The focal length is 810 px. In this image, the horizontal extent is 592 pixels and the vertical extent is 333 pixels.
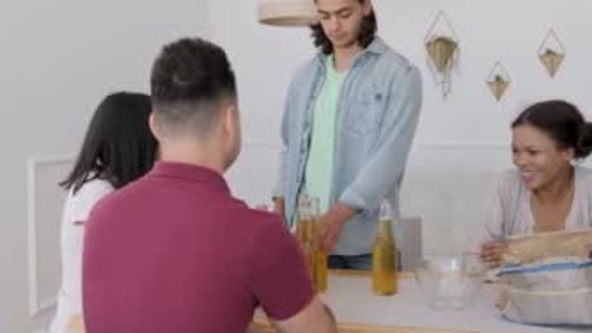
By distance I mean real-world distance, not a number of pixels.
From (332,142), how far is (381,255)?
0.62 meters

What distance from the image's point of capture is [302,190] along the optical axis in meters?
2.30

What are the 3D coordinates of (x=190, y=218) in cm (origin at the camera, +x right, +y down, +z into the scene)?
(-15, 7, 115)

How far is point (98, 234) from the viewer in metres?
1.22

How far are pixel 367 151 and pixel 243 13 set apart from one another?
2670 mm

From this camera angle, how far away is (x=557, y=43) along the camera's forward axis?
4.12 metres

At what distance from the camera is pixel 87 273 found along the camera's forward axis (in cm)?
123

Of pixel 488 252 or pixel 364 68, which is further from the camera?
pixel 364 68

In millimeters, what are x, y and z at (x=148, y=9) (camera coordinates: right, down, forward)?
(-762, -808, 4135)

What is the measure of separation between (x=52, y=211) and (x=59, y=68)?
59 centimetres

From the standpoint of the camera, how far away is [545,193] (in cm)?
222

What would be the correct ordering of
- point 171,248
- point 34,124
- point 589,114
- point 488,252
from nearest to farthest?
point 171,248, point 488,252, point 34,124, point 589,114

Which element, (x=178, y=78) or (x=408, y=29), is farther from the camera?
(x=408, y=29)

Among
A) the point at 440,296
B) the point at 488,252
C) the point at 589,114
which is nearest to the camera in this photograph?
the point at 440,296

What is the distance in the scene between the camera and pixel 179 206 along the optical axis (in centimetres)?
116

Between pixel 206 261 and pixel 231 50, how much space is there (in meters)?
3.69

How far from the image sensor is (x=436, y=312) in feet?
4.96

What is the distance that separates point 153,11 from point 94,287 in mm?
3166

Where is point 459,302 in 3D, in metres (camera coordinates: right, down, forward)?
(0.31, 0.25, 1.53)

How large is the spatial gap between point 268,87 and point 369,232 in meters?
2.58

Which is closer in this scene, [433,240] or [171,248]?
[171,248]

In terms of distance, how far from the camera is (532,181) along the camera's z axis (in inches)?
86.7

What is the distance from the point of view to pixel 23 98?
3067 millimetres
